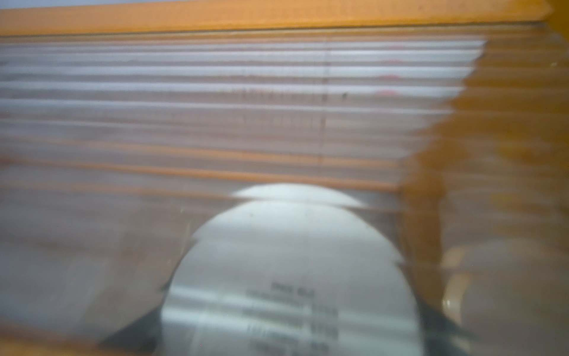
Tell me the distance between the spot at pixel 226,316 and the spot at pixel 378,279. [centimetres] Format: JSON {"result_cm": 10.4}
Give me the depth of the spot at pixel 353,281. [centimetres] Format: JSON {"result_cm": 13.9}
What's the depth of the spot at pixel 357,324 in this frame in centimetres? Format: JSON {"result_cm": 11.9}
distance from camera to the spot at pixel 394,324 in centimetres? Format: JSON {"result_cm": 6.5}
